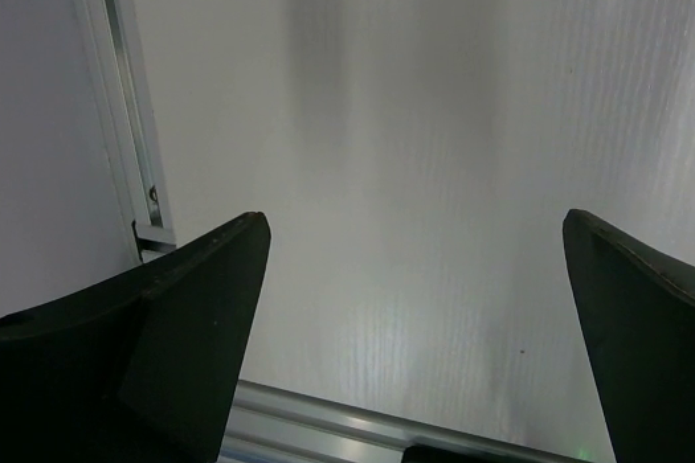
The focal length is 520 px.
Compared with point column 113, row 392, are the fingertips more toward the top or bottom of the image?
top
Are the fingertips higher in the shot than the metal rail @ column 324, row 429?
yes
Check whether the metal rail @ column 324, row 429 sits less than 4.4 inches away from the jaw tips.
no
